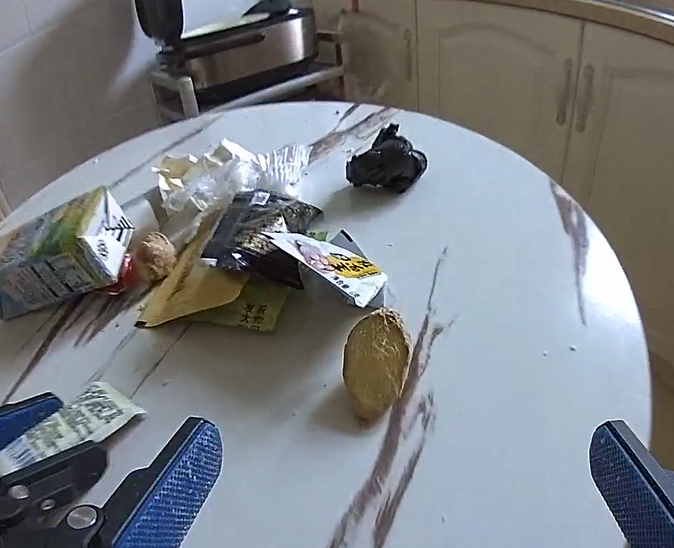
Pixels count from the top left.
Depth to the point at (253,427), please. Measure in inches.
6.6 inches
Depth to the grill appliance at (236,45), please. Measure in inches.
33.5 inches
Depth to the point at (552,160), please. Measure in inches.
33.2 inches
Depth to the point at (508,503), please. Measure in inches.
5.0 inches
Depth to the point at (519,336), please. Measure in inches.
7.2 inches
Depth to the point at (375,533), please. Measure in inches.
5.0 inches
